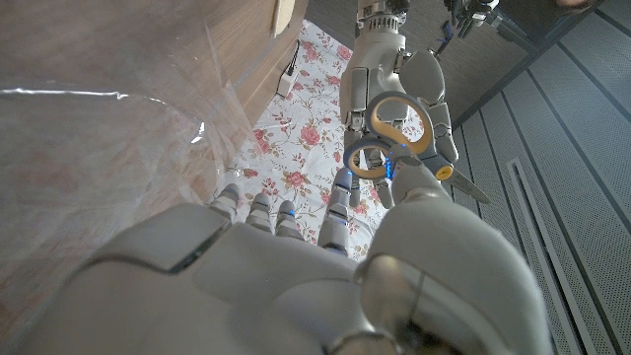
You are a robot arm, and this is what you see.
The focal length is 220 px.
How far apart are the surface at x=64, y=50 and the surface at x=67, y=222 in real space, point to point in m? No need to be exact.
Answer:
0.15 metres
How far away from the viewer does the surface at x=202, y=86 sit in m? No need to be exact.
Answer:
0.34 metres
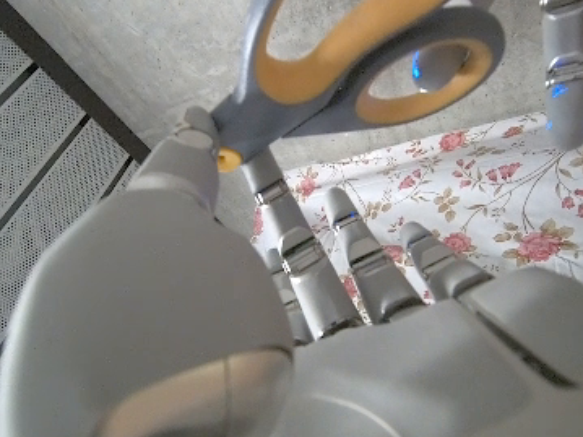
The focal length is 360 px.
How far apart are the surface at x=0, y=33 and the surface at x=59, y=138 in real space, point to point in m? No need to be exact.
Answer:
0.32 metres
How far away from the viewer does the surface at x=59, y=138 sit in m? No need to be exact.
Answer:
1.27 metres
